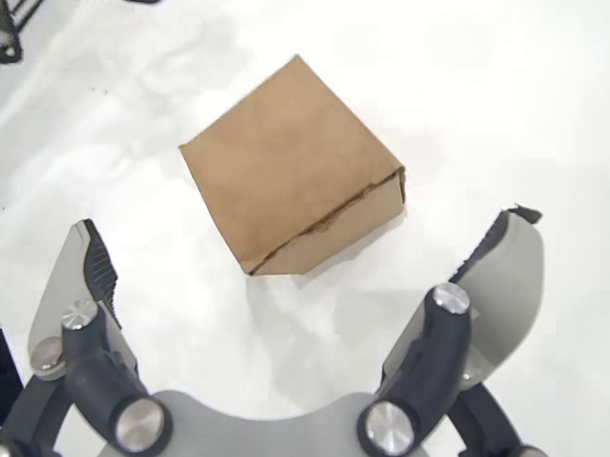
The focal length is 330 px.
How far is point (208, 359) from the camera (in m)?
0.24
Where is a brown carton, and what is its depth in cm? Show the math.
Pixel: (294, 181)
Edge pixels: (222, 234), (362, 123)
Size in pixels = √((362 − 222)² + (234 − 123)²) = 179 px
Physical size ≈ 8.1 cm
Distance from the camera = focal length × physical size / size in pixels = 330 × 8.1 / 179 = 14.9 cm
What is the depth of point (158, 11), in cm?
33.3
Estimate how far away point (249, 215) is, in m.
0.15
